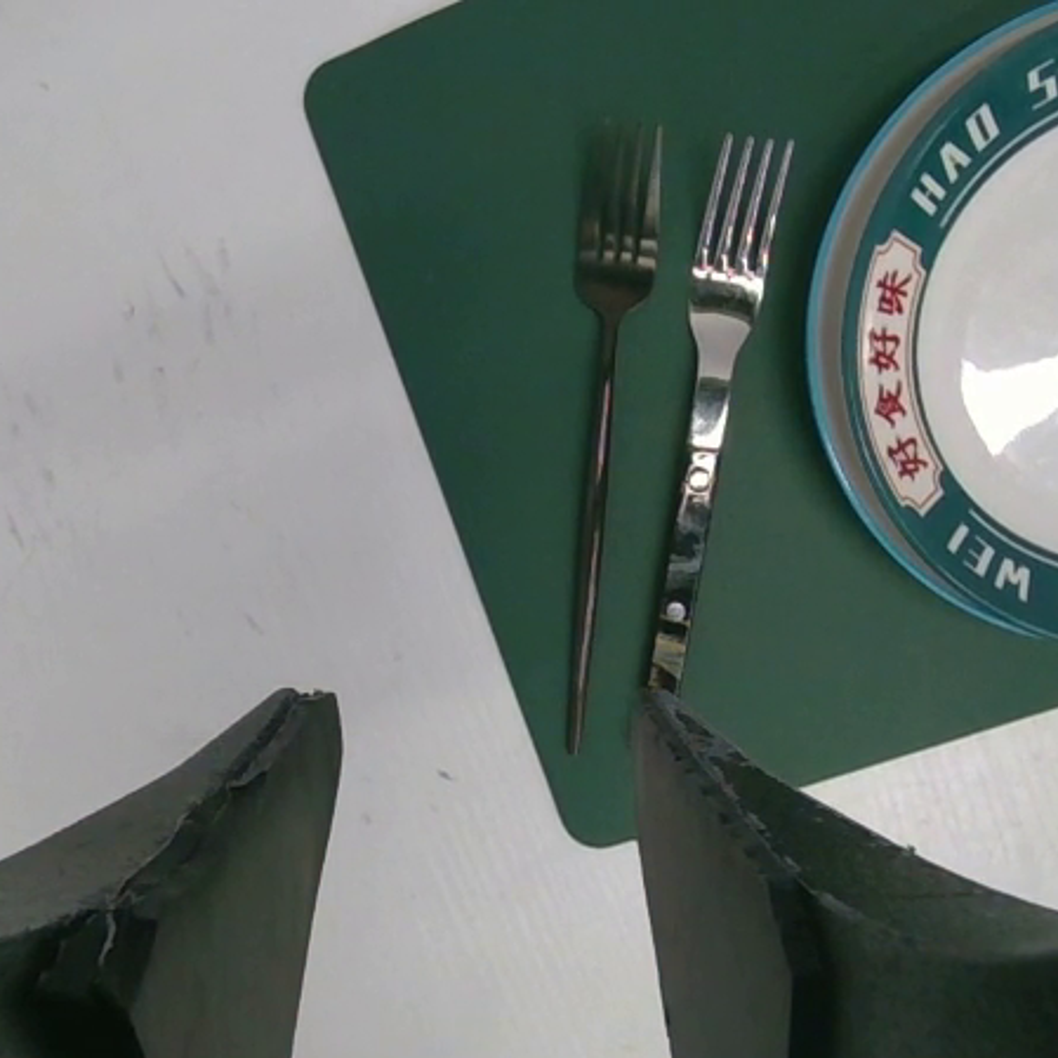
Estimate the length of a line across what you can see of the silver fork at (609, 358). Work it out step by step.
True size: about 21.8 cm
Edges: (578, 748), (627, 133)
Apparent size = sqrt((627 - 578)^2 + (748 - 133)^2) = 617 px
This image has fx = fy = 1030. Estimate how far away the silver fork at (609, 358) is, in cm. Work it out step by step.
Distance = focal length * true size / apparent size = 1030 * 21.8 / 617 = 36.4 cm
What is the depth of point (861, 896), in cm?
7.3
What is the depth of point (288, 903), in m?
0.118
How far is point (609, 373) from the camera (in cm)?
35.8
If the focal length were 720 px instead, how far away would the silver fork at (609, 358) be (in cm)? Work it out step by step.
Distance = focal length * true size / apparent size = 720 * 21.8 / 617 = 25.4 cm
